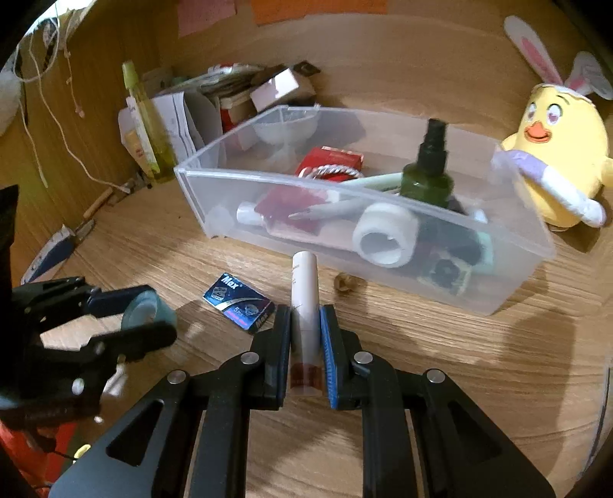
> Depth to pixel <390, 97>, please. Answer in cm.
~27.3 centimetres.
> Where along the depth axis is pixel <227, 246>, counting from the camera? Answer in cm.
~20.7 centimetres.
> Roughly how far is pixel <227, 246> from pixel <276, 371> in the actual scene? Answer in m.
~0.153 metres.
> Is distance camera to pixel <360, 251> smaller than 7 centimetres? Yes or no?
No.
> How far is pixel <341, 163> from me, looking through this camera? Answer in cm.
~22.4 centimetres.
